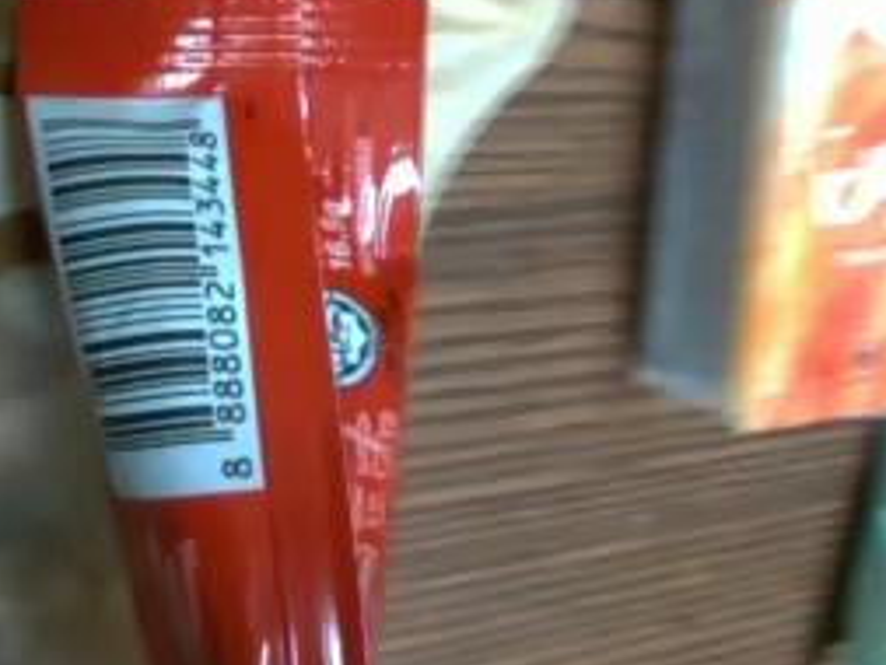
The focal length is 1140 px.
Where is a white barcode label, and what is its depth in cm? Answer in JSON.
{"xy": [138, 162], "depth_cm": 8.8}
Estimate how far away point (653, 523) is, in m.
0.18
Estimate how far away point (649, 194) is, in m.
0.16
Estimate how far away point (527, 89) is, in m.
0.15
